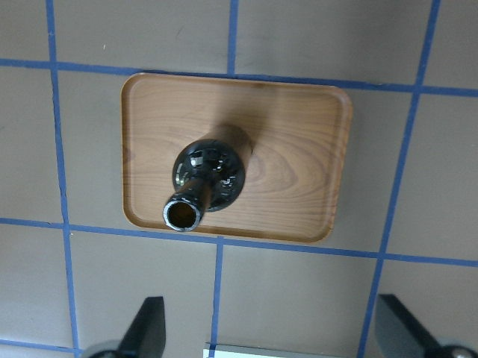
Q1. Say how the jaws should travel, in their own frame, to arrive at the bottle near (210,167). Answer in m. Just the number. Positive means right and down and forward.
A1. -0.041, -0.052, 0.158

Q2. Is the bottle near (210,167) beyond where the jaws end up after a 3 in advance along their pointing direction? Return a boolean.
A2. true

